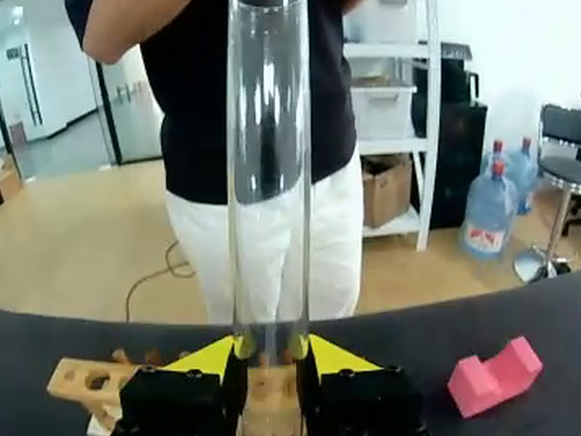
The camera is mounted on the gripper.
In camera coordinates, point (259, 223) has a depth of 0.09 m.
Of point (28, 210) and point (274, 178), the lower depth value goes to point (274, 178).
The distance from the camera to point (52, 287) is 1.63 m.
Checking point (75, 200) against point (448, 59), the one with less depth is point (448, 59).
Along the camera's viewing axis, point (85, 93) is 3.33 m out.
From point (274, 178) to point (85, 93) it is 4.28 m.
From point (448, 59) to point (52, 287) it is 2.54 m.
